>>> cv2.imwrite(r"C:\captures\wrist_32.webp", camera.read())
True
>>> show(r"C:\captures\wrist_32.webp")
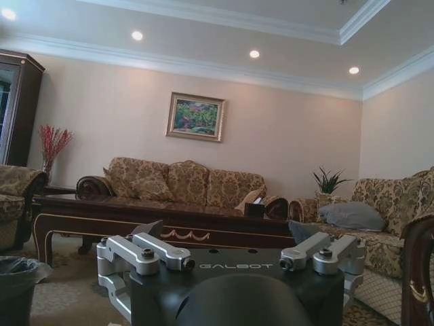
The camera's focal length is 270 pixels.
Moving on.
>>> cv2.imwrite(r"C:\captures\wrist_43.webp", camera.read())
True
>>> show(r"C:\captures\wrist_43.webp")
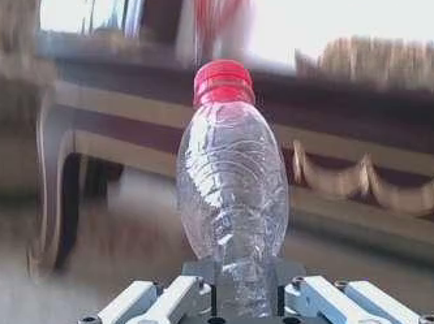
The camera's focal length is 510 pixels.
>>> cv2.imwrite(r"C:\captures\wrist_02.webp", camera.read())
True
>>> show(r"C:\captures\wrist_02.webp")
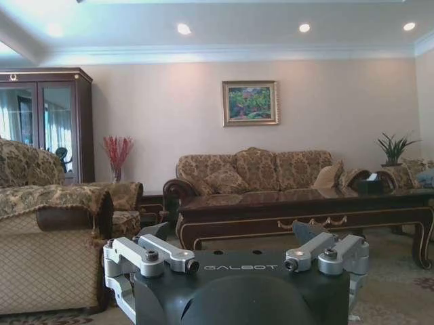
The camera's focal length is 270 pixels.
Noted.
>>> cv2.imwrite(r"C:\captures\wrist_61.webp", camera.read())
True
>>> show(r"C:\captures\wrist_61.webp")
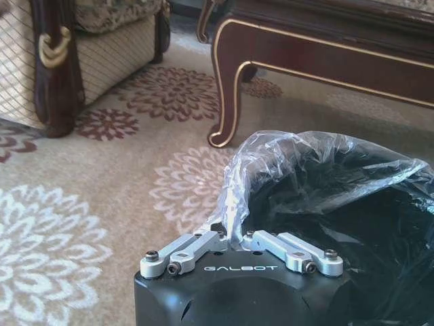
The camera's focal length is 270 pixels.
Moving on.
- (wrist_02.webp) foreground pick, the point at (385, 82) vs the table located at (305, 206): The table located at (305, 206).
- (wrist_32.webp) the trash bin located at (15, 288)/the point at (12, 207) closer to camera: The trash bin located at (15, 288).
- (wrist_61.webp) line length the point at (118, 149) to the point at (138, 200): 0.23 metres.
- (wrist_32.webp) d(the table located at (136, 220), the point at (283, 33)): 2.61 metres.
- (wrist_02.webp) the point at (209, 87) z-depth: 3.72 metres.
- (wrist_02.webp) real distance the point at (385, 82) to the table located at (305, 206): 3.32 metres.
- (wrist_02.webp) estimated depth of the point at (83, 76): 3.27 metres.
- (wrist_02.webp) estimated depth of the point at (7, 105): 3.19 metres.
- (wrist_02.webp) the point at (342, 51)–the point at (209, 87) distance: 2.02 metres.
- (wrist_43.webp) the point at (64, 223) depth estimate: 1.10 metres.
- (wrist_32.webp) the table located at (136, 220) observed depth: 1.63 metres.
